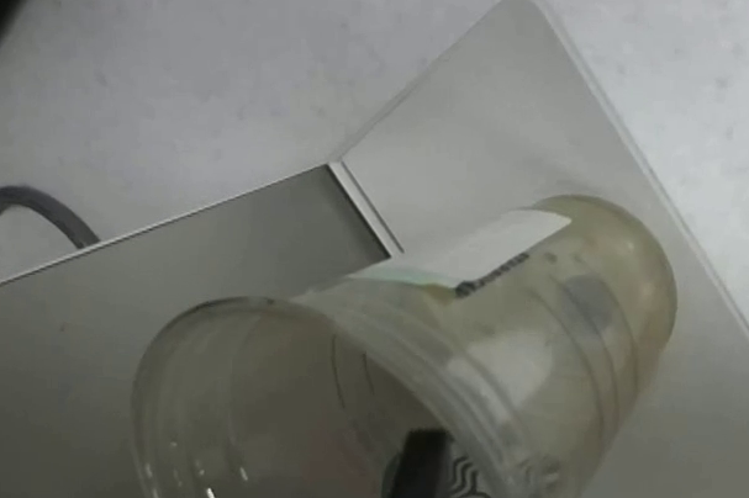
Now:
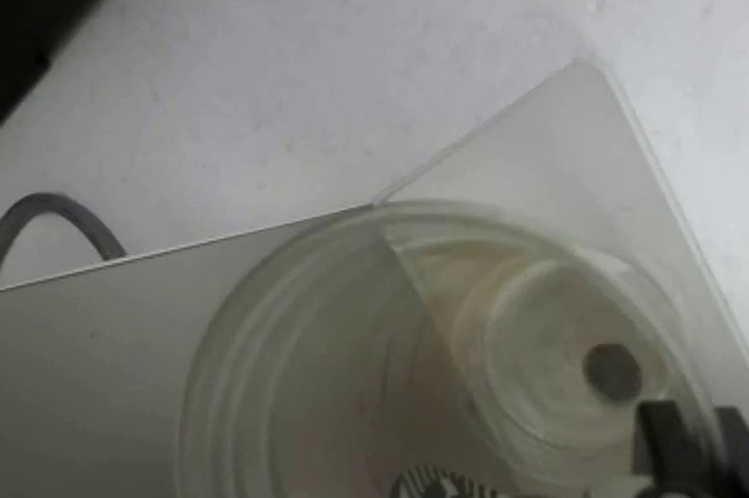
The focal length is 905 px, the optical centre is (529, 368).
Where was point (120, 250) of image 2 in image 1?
[90, 236]
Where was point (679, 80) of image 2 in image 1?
[615, 4]
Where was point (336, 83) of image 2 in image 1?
[277, 44]
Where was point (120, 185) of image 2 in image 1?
[81, 171]
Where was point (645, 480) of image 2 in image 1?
on the gripper
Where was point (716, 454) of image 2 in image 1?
on the gripper
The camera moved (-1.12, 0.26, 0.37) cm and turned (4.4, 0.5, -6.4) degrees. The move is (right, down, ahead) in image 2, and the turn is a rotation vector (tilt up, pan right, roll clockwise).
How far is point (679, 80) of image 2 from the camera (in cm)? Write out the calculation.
Match in image 1: (615, 4)
Lens distortion: small
Without the rotation = (615, 4) rotated by (-4.4, -0.5, 6.4) degrees = (640, 94)
Parallax in x = 640 − 679 = -39 px
Pixels from centre = 640 − 529 = 111 px
Depth = (focal length × move right − pixels from centre × move ahead) / parallax = (905 × (-1.12) − 111 × 0.37) / (-39) = (-1013.6 − 41.07) / (-39) = -1054.67 / (-39) = 27.0 cm
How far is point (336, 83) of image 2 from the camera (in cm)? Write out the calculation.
Match in image 1: (277, 44)
Lens distortion: small
Without the rotation = (277, 44) rotated by (-4.4, -0.5, 6.4) degrees = (308, 94)
Parallax in x = 308 − 336 = -28 px
Pixels from centre = 308 − 529 = -221 px
Depth = (focal length × move right − pixels from centre × move ahead) / parallax = (905 × (-1.12) − (-221) × 0.37) / (-28) = (-1013.6 − (-81.77)) / (-28) = -931.83 / (-28) = 33.3 cm
